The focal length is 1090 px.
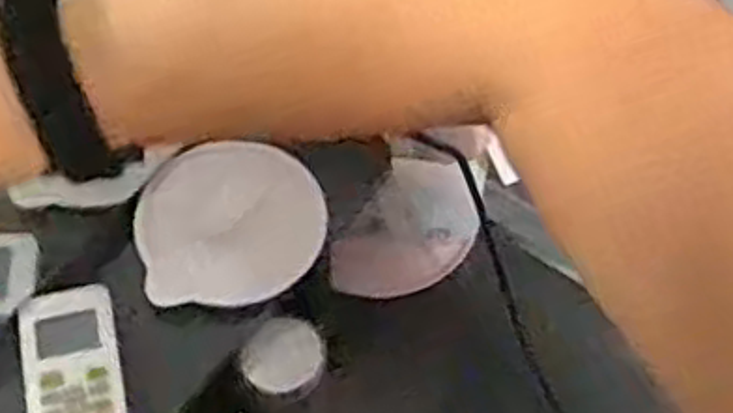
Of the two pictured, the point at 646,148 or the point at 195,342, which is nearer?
the point at 646,148

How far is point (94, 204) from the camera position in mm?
691

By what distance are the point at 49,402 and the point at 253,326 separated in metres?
0.128

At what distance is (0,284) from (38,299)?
25mm

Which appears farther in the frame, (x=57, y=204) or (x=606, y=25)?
(x=57, y=204)

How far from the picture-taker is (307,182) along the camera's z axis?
2.295 ft

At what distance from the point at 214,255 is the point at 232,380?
78mm

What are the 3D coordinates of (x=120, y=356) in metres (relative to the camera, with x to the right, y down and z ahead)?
(-0.146, 0.089, 0.644)

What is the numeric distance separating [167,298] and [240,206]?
0.073m

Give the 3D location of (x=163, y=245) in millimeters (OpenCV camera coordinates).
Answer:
(-126, 25, 677)

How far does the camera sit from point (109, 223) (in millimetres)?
682

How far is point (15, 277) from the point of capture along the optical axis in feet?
2.161

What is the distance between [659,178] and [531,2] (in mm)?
64

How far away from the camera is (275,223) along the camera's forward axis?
686 millimetres

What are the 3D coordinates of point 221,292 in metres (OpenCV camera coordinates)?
(-0.089, 0.053, 0.670)

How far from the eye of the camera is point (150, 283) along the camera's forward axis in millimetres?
668

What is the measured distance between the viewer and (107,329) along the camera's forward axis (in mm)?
648

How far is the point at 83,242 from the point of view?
675 millimetres

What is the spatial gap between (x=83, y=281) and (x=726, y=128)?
47.1cm

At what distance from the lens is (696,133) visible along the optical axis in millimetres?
279
